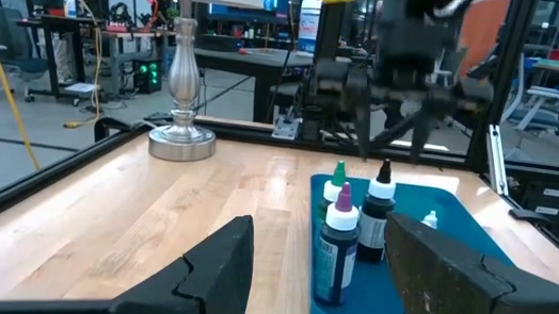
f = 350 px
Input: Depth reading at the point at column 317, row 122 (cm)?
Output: Approximately 77.0 centimeters.
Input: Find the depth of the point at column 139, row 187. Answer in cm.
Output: 52.2 centimeters from the camera.
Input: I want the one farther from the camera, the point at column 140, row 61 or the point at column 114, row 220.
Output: I think the point at column 140, row 61.
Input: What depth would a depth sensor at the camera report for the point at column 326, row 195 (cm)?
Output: Maybe 35.8 centimeters.
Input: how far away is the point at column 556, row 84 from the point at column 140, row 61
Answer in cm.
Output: About 495.2 centimeters, straight-line.
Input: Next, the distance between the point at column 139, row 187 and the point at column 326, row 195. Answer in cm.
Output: Roughly 30.8 centimeters.
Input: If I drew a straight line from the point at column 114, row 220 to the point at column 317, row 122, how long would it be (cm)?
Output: Roughly 47.3 centimeters.
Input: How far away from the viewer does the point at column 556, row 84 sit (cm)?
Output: Its depth is about 372.5 centimeters.
